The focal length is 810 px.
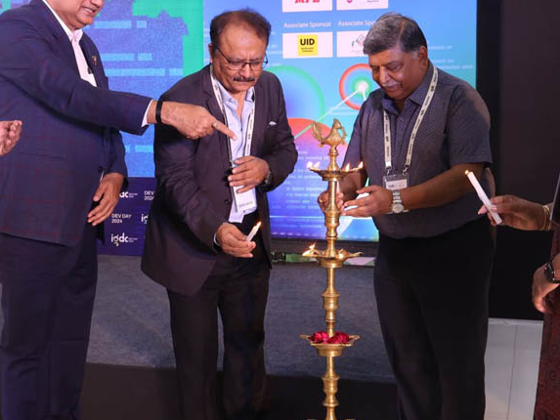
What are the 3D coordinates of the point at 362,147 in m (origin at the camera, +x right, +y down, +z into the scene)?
(0.29, -0.22, 2.87)

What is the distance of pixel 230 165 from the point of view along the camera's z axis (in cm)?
292

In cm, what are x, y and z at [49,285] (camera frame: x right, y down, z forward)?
(-78, 26, 278)

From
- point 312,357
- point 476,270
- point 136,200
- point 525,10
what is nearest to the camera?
point 476,270

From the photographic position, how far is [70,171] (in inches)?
109

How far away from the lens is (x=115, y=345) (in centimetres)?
380

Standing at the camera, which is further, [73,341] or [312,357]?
[312,357]

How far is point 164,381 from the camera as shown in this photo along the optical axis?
11.3 feet

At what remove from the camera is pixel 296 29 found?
571 cm

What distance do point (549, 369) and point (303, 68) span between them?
162 inches

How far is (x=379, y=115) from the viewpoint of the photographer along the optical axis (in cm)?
279

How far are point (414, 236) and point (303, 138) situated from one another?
3090 millimetres

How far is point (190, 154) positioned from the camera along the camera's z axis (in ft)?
9.51

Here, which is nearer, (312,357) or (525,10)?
(312,357)

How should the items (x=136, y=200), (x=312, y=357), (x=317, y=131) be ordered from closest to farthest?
(x=317, y=131)
(x=312, y=357)
(x=136, y=200)

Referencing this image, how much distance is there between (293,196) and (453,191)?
3336 mm

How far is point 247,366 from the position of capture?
3.15 m

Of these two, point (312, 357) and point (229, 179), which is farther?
point (312, 357)

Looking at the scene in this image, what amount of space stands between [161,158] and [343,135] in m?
1.06

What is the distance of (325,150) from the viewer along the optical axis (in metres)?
5.79

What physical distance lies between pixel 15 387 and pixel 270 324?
164cm

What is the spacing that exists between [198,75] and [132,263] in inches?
133

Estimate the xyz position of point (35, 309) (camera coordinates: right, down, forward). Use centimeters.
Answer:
(-82, 33, 276)
